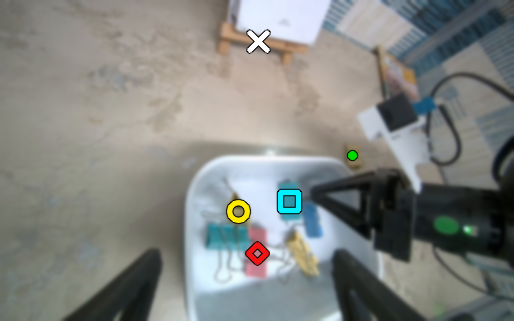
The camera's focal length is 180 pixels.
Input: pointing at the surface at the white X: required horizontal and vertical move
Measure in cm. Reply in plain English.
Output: You point straight at the surface at the white X after moving 1.9cm to the right and 11.4cm up.
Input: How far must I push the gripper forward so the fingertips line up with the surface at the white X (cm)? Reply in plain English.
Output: Counting only the direction the gripper points, the surface at the white X is ahead of the jaw tips by 31.2cm.
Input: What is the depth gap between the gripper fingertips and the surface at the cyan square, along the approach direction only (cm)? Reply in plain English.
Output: The forward distance from the fingertips along the tool axis to the surface at the cyan square is 14.7cm.
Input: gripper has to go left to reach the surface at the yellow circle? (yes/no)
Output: yes
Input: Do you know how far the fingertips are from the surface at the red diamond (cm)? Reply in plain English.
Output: The surface at the red diamond sits 14.1cm from the gripper's fingertips.
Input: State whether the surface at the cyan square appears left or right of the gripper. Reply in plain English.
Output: In the photo, the surface at the cyan square is found to the right of the gripper.
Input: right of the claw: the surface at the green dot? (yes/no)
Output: yes
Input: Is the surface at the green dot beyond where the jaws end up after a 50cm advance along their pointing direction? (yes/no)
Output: no
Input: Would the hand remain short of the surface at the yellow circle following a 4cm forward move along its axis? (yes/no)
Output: yes
